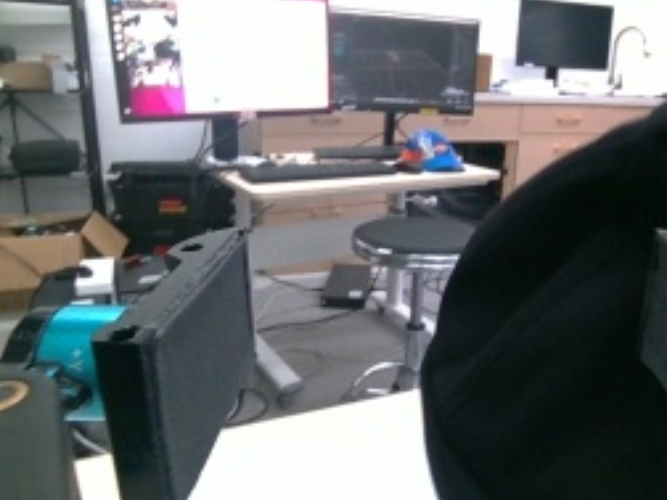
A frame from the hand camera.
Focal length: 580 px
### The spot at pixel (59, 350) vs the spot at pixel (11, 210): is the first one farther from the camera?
nope

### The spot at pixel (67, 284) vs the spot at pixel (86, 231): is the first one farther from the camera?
nope

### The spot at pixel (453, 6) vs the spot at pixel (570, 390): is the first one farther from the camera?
yep

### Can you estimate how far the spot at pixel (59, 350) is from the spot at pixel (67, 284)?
approximately 1.61 meters

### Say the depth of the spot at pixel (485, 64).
approximately 2.84 meters

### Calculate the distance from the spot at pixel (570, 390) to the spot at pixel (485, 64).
approximately 2.95 meters

